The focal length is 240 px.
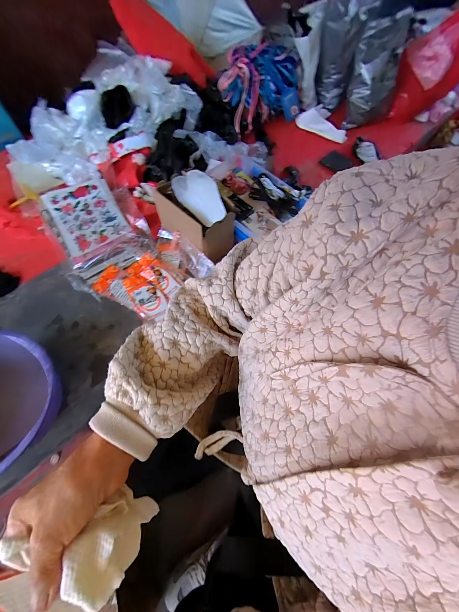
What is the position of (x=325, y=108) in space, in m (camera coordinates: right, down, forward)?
(0.451, -0.931, 1.141)

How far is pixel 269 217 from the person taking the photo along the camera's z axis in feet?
2.41

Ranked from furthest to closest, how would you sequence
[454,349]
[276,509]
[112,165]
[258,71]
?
[258,71] → [112,165] → [276,509] → [454,349]

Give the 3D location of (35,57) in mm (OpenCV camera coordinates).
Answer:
(-744, -953, 927)

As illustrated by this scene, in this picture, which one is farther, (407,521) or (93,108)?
(93,108)

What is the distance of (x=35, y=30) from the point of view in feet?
2.87

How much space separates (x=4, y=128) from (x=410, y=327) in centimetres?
142.3

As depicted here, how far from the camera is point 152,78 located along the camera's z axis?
2.941 ft

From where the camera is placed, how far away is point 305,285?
168 millimetres

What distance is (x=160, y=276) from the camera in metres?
0.70

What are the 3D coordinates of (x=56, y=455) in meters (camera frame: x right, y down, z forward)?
(-0.485, 0.418, 0.677)

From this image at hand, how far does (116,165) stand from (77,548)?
3.193 feet

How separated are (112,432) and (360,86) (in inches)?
58.72

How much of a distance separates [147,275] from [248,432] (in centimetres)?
57.6

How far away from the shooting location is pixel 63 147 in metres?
0.87

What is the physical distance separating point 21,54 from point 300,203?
3.891 feet

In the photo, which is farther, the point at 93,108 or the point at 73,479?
the point at 93,108

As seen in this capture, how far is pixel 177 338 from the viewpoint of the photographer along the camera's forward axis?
25.9 centimetres

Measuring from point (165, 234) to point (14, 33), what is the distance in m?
0.96

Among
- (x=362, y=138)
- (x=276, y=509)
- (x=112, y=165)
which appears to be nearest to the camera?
(x=276, y=509)

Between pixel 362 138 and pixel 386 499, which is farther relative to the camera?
pixel 362 138

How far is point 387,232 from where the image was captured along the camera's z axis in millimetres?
142

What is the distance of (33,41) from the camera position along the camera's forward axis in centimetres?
89.5
